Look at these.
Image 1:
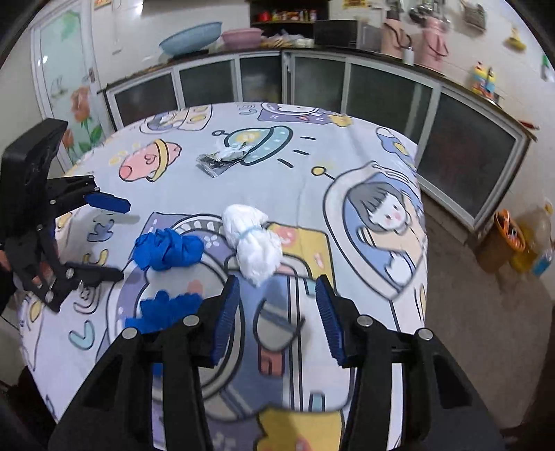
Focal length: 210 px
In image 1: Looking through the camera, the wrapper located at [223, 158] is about 317 mm away.
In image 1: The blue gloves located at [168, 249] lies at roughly 191 mm from the camera.
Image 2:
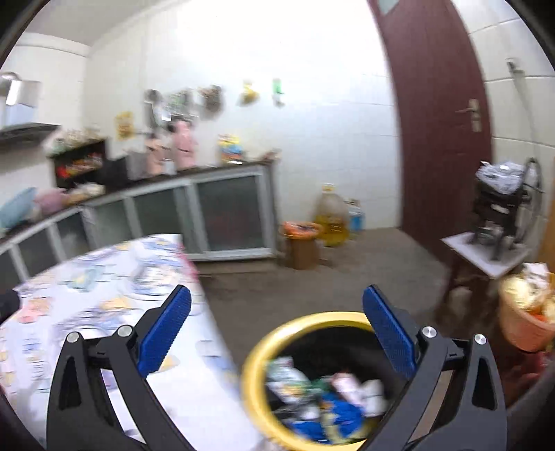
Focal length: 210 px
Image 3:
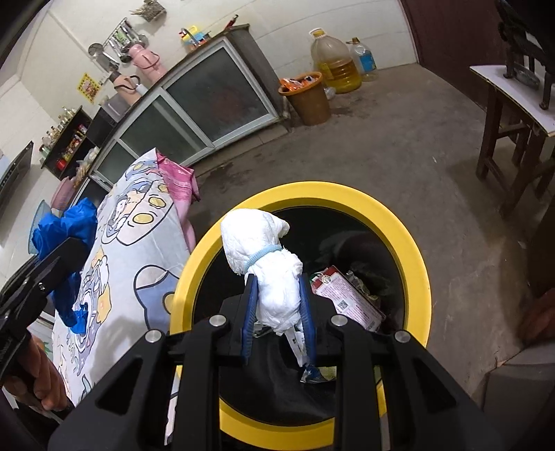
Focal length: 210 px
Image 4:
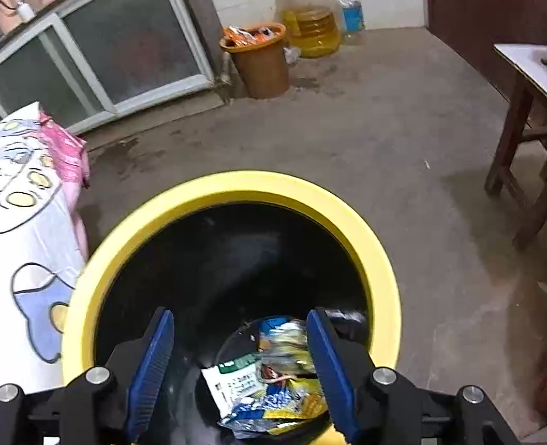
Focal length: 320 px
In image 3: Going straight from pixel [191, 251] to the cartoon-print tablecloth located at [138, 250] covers 135 mm.
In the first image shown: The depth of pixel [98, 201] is 178 mm.
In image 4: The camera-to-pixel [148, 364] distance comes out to 80 mm.
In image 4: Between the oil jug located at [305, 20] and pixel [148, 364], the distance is 1577 mm.
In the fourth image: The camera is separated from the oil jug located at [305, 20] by 1289 mm.
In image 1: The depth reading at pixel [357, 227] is 239 mm.
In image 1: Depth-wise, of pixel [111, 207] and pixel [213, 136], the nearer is pixel [111, 207].
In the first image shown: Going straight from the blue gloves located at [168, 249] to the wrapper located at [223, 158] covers 183 mm.
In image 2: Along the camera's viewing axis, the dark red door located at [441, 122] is 979 mm out.
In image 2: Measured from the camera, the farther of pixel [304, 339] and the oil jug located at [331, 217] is the oil jug located at [331, 217].
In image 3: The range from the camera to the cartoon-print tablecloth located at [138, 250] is 304 mm.
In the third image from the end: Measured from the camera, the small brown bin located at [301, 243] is 1384 mm away.
